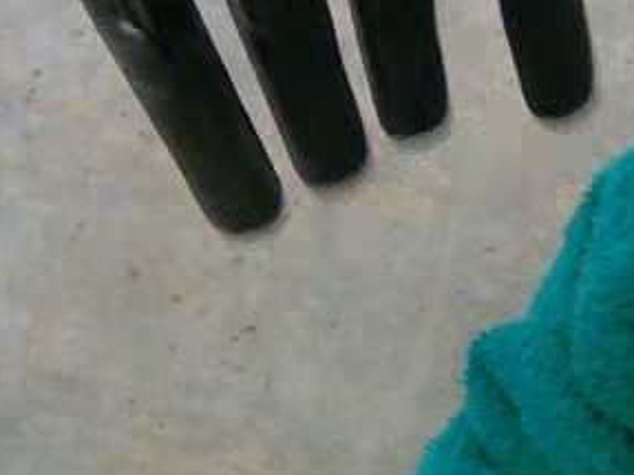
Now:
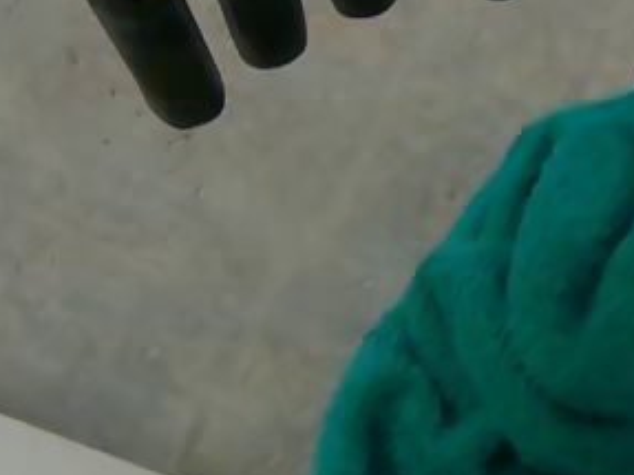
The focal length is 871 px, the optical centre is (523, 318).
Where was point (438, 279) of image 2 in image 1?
[492, 353]
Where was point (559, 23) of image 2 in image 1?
[610, 143]
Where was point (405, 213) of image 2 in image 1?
hidden
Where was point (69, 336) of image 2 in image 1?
out of view
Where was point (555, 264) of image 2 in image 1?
[620, 292]
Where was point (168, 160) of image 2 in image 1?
[236, 357]
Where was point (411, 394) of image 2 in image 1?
out of view
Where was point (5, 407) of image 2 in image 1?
out of view
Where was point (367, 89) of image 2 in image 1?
[426, 247]
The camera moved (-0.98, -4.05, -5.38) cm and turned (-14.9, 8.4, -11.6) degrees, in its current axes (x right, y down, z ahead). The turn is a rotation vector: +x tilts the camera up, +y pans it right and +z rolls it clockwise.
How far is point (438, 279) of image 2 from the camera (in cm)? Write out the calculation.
In image 1: (492, 353)
Lens distortion: small
With the camera's turn undone = (492, 353) rotated by (14.9, -8.4, 11.6) degrees = (377, 102)
Shift in y = 102 − 279 = -177 px
Pixels from centre = 102 − 318 = -216 px
Depth = (focal length × move down − pixels from centre × move ahead) ÷ shift = (871 × (-4.05) − (-216) × (-5.38)) ÷ (-177) = (-3527.55 − 1162.08) ÷ (-177) = -4689.63 ÷ (-177) = 26.5 cm
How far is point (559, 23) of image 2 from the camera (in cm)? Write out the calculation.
In image 1: (610, 143)
Lens distortion: small
With the camera's turn undone = (610, 143) rotated by (14.9, -8.4, 11.6) degrees = (545, -98)
Shift in y = -98 − 23 = -121 px
Pixels from centre = -98 − 318 = -416 px
Depth = (focal length × move down − pixels from centre × move ahead) ÷ shift = (871 × (-4.05) − (-416) × (-5.38)) ÷ (-121) = (-3527.55 − 2238.08) ÷ (-121) = -5765.63 ÷ (-121) = 47.6 cm
